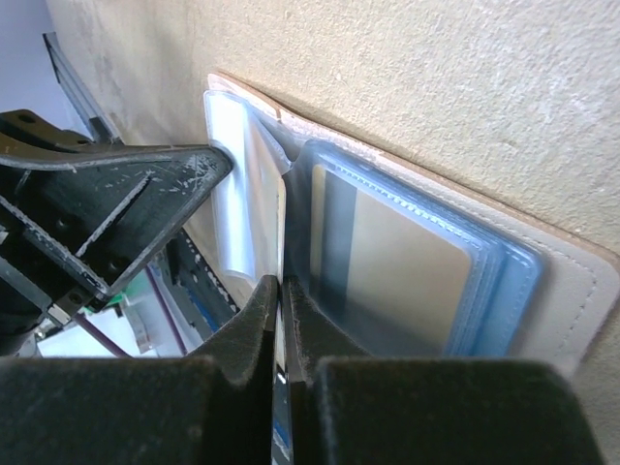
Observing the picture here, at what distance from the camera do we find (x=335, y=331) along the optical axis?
0.093 m

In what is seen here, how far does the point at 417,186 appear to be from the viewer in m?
0.107

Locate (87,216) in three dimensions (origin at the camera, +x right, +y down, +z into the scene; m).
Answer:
(-0.102, -0.007, 0.186)

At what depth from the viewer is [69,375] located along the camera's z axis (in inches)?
1.25

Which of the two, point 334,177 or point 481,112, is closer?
point 481,112

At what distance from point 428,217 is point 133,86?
0.258 m

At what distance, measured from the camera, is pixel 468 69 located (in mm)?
85

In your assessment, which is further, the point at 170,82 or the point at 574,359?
the point at 170,82

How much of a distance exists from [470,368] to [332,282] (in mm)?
123

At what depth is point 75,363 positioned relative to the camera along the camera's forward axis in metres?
0.033

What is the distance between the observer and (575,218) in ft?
0.260

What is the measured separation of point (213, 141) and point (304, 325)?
0.385 ft

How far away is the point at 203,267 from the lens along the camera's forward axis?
29.8 cm

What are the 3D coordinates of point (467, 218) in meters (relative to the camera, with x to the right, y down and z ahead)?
(0.036, -0.003, 0.099)

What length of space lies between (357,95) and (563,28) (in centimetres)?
5.2

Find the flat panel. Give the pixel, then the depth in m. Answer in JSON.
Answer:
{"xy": [577, 292], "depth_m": 0.084}

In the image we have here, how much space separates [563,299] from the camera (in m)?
0.087

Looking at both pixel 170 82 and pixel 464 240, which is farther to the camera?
pixel 170 82
